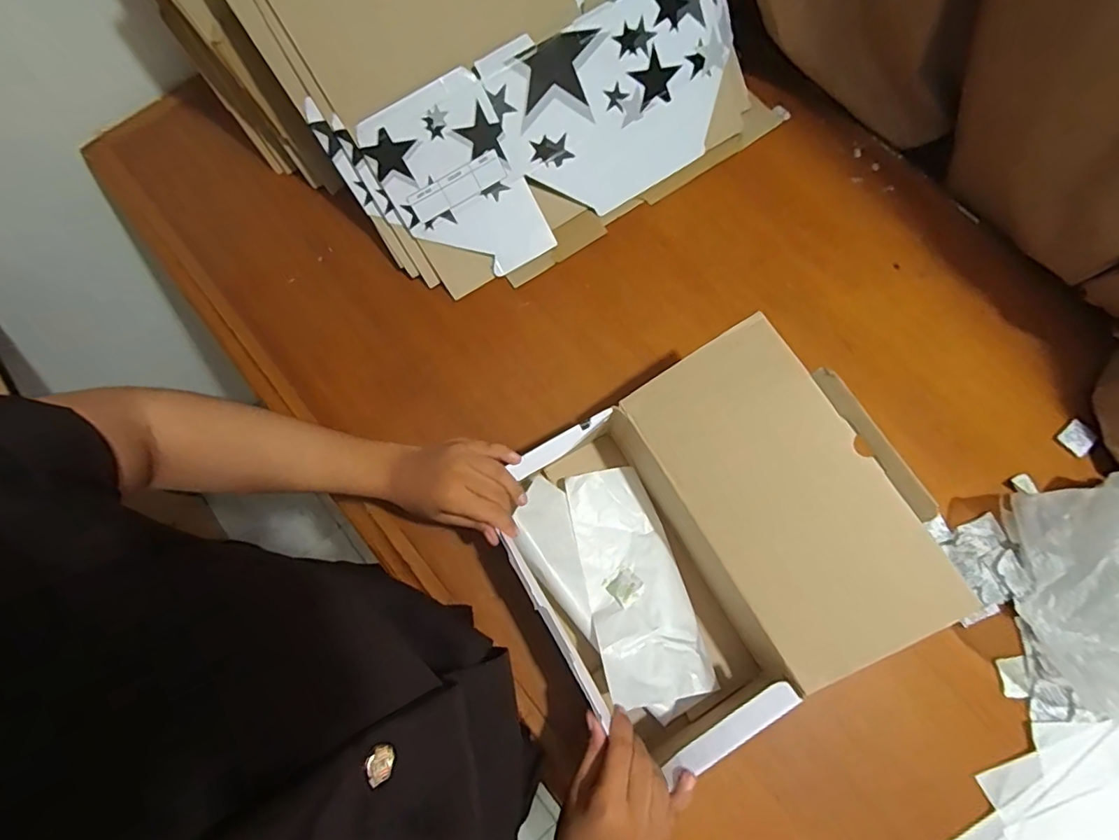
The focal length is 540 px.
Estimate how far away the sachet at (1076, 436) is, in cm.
56.9
